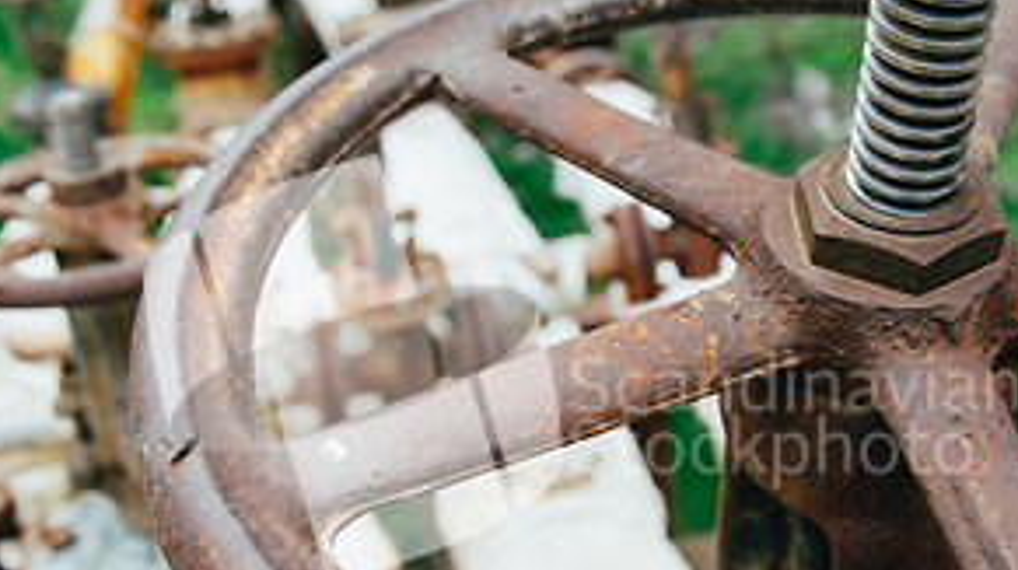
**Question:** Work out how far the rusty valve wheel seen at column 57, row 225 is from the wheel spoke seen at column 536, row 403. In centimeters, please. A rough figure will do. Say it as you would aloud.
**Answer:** forty-five centimetres

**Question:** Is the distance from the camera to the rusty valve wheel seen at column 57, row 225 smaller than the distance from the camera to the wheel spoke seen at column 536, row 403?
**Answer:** no

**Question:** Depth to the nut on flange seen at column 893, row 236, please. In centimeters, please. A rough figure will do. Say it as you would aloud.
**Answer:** forty-five centimetres

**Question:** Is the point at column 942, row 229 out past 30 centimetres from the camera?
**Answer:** yes

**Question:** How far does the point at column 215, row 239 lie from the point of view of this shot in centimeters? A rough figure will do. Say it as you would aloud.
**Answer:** forty-eight centimetres

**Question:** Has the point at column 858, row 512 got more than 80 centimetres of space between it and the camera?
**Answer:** no

